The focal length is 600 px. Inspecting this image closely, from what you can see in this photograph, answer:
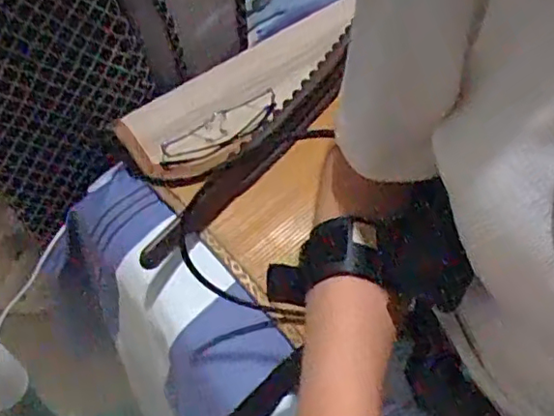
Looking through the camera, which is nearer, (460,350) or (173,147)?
(460,350)

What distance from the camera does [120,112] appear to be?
62.0 centimetres

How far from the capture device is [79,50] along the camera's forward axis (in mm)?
539

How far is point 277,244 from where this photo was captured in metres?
0.531

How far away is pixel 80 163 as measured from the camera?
62.2cm

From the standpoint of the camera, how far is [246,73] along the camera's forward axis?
2.081ft

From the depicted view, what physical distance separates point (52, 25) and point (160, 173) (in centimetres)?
16.1

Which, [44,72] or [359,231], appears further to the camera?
[44,72]

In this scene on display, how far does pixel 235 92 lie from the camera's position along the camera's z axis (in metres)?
0.625

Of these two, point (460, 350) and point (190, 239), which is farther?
point (190, 239)

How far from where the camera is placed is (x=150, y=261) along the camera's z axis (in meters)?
0.503

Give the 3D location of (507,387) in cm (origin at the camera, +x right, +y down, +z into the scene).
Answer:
(10.8, 8.4, 28.7)

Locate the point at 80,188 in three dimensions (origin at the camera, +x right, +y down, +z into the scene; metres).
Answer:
(-0.212, -0.021, 0.642)

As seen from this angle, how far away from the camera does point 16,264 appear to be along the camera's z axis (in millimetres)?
1029

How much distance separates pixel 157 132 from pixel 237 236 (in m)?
0.145

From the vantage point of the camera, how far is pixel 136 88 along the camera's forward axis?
1.999 feet

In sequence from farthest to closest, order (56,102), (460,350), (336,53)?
(336,53), (56,102), (460,350)

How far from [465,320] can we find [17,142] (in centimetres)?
44.7

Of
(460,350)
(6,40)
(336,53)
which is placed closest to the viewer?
(460,350)

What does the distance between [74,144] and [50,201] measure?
7.4 centimetres

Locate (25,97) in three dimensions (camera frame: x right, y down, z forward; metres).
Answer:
(-0.226, -0.100, 0.533)

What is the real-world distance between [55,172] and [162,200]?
5.15 inches

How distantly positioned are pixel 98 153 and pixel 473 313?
17.76 inches
